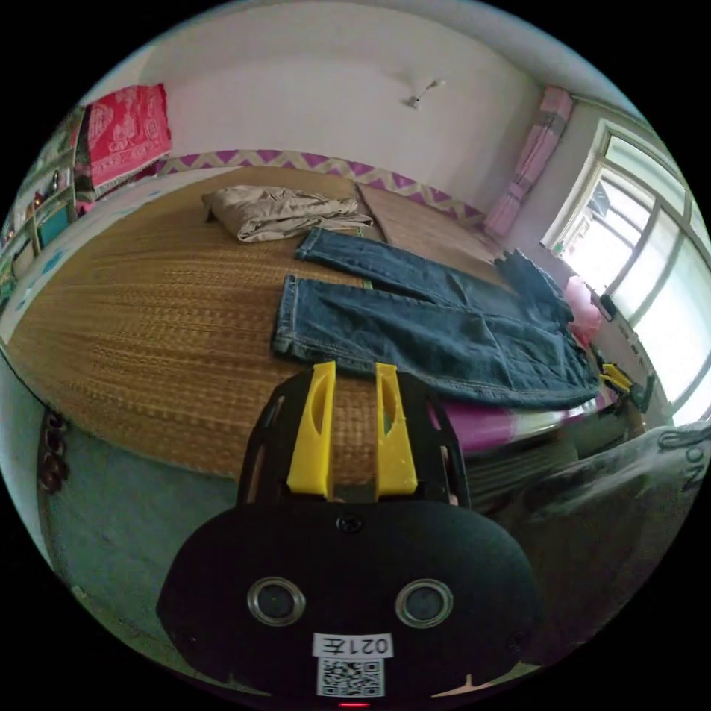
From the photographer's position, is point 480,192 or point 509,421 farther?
point 480,192

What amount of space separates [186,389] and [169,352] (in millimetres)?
65

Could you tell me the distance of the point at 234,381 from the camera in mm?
217

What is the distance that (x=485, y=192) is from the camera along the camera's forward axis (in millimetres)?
1570

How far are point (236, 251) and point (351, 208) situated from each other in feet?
1.32

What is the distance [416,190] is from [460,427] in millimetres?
2212

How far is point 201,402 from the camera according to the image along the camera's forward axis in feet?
0.63

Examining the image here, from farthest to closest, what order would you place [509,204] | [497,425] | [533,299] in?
[509,204] → [533,299] → [497,425]

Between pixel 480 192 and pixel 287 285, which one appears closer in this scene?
pixel 287 285

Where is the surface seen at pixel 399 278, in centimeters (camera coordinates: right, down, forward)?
(9.7, -17.0, 44.3)

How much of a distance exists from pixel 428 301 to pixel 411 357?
18.8 cm

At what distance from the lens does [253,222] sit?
351mm

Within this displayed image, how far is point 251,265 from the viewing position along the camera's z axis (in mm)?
342

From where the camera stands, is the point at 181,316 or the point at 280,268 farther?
the point at 280,268

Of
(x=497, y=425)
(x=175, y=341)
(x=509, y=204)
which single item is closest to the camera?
(x=175, y=341)

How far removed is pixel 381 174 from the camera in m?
1.51

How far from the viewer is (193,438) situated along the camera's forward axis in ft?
0.55

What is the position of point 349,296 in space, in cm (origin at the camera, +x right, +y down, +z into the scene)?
(-1.0, -9.8, 34.4)

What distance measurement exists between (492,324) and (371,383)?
39.2cm

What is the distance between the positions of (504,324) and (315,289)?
478mm

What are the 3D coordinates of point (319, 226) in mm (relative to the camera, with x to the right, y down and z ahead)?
(-94, -335, 486)

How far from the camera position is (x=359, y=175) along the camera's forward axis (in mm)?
1516

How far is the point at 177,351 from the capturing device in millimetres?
212
